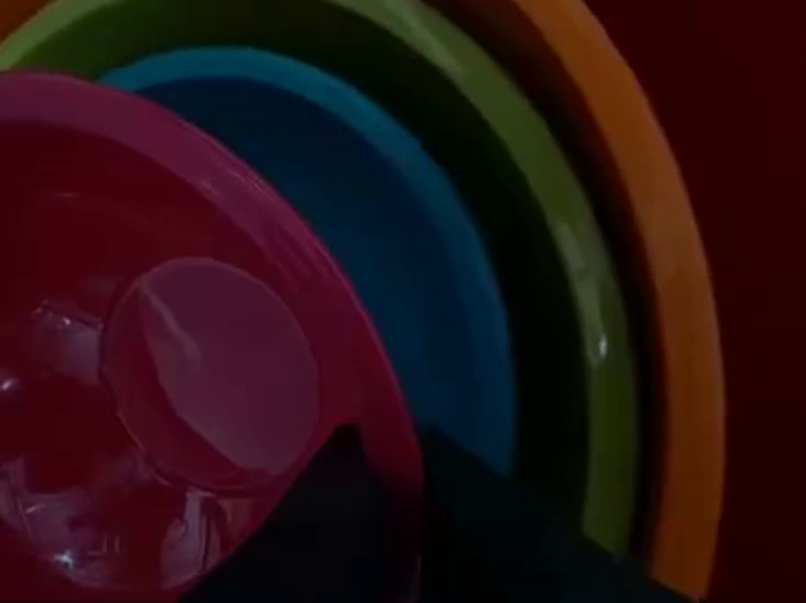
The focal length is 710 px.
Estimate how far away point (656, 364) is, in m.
0.114
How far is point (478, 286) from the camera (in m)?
0.131
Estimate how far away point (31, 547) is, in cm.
14.6
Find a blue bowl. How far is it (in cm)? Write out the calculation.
Location: (327, 146)
Edge pixels: (202, 48), (514, 385)
Size in pixels = sqrt((514 - 202)^2 + (385 - 48)^2) = 459 px
Actual size: about 9.1 cm
Depth = focal length * actual size / size in pixels = 710 * 9.1 / 459 = 14.1 cm
